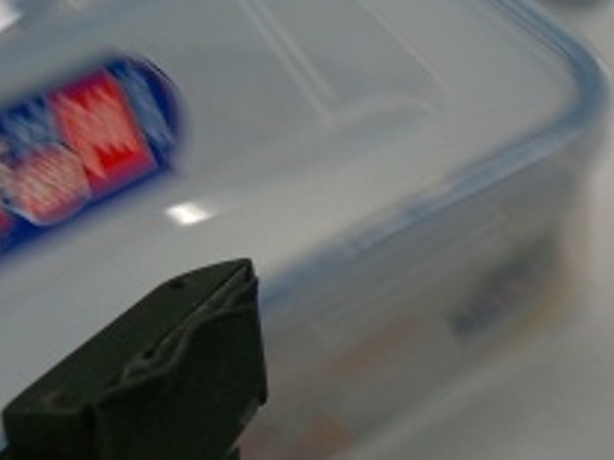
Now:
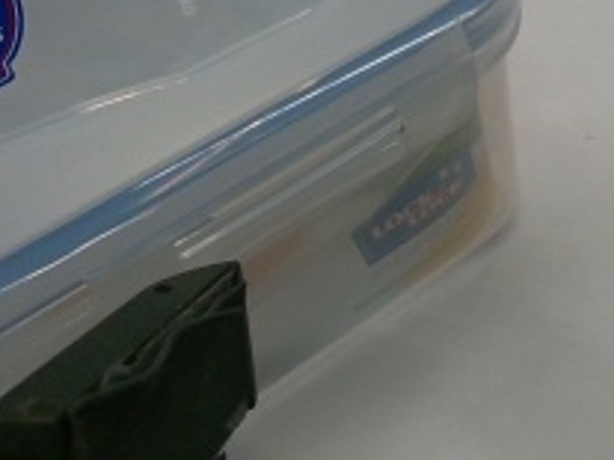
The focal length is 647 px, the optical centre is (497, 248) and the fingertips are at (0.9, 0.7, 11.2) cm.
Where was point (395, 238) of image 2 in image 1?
[484, 319]
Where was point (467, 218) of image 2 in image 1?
[549, 303]
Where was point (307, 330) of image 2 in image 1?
[397, 398]
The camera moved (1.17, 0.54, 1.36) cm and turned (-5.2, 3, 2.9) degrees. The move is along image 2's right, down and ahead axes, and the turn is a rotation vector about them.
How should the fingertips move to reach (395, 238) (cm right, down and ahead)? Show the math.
Match in image 1: (484, 319)
Lens distortion: small
Corrected for the turn = (484, 319) rotated by (5.2, -3, -2.9) degrees = (452, 262)
Shift in x = 452 - 395 = 57 px
Pixels from centre = 452 - 497 = -45 px
Depth = (focal length · move right - pixels from centre · move ahead) / shift = (647 · 1.17 - (-45) · 1.36) / 57 = (756.99 - (-61.2)) / 57 = 818.19 / 57 = 14.4 cm
Right of the camera = (x - centre x) · depth / focal length = (395 - 497) · 14.4 / 647 = -2.3 cm
Down from the camera = (y - centre y) · depth / focal length = (238 - 248) · 14.4 / 647 = -0.2 cm
Offset = (right, down, depth) - fingertips = (-2.3, -0.2, 14.4) - (0.9, 0.7, 11.2) = (-3.2, -0.9, 3.2) cm
Between the fingers? no
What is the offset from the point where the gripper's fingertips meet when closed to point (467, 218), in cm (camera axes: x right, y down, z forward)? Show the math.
Match in image 1: (549, 303)
Lens distortion: small
Corrected for the turn = (549, 303) rotated by (5.2, -3, -2.9) degrees = (516, 242)
Shift in x = 516 - 467 = 49 px
Pixels from centre = 516 - 497 = 19 px
Depth = (focal length · move right - pixels from centre · move ahead) / shift = (647 · 1.17 - 19 · 1.36) / 49 = (756.99 - 25.84) / 49 = 731.15 / 49 = 14.9 cm
Right of the camera = (x - centre x) · depth / focal length = (467 - 497) · 14.9 / 647 = -0.7 cm
Down from the camera = (y - centre y) · depth / focal length = (218 - 248) · 14.9 / 647 = -0.7 cm
Offset = (right, down, depth) - fingertips = (-0.7, -0.7, 14.9) - (0.9, 0.7, 11.2) = (-1.6, -1.4, 3.7) cm
Between the fingers? no
